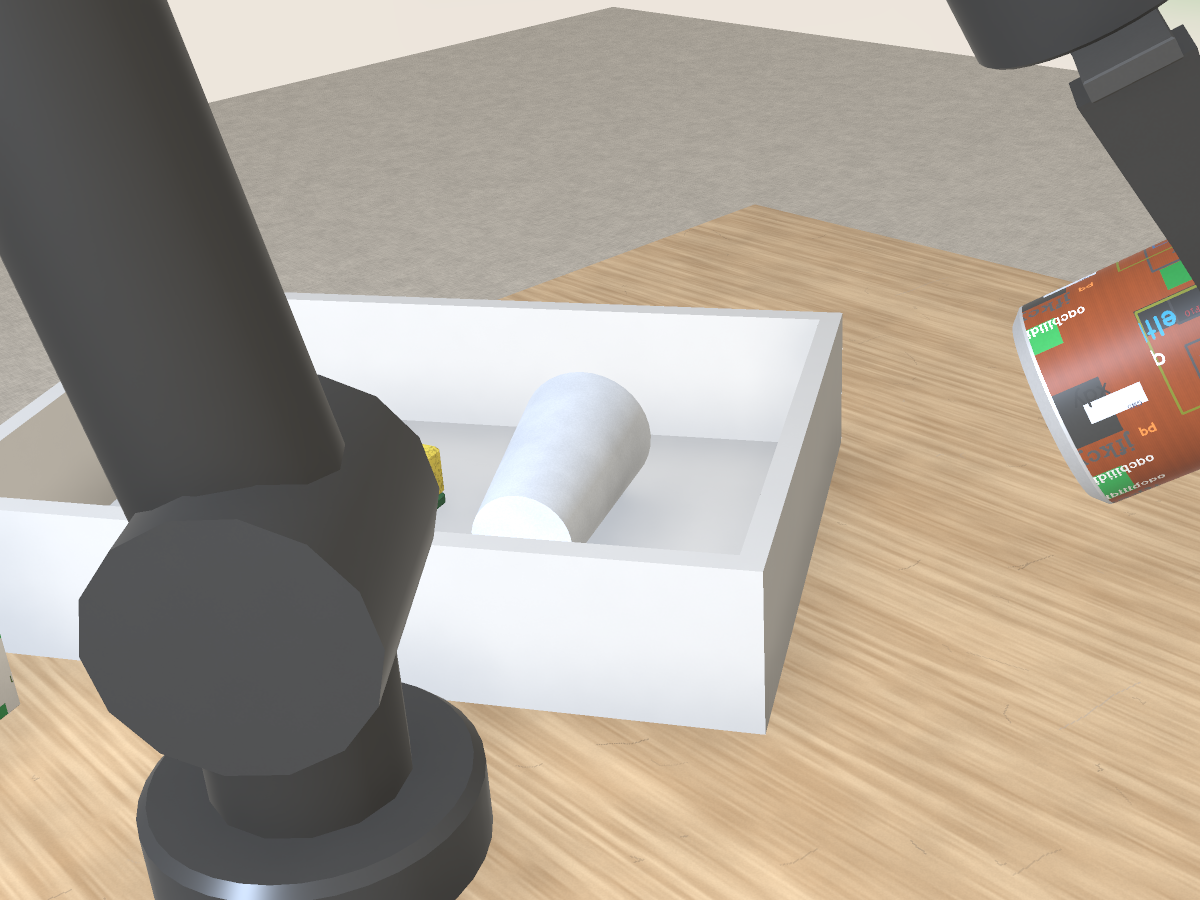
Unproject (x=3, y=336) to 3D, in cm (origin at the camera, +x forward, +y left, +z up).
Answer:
(354.7, 140.3, 26.7)

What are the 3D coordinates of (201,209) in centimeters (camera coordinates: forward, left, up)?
(42.6, 11.2, 6.8)

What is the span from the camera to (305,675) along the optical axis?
454mm

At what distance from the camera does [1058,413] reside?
1.410 ft

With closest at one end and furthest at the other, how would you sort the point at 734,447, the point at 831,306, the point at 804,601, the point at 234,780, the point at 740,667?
the point at 234,780, the point at 740,667, the point at 804,601, the point at 734,447, the point at 831,306

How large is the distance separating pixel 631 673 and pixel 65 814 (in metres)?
0.224

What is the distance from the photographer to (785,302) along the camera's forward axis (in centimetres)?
100.5

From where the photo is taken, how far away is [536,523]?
66.2cm

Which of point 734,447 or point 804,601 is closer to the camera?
point 804,601

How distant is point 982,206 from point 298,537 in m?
3.746

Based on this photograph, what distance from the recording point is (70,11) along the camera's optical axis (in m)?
0.393

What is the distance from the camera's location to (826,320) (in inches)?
30.53

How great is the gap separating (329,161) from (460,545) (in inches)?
170.71

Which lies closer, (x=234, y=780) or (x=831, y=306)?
(x=234, y=780)

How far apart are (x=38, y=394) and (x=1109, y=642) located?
2957 mm

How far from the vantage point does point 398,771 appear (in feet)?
1.708

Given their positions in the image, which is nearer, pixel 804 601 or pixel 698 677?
pixel 698 677

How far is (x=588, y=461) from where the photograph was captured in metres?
0.694

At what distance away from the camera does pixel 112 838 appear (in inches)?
22.16

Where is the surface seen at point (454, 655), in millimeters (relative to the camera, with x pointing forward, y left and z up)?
(616, 59, -84)

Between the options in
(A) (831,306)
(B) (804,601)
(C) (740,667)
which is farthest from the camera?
(A) (831,306)

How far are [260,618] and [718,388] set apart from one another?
40.7cm

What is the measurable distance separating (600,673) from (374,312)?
1.046 feet
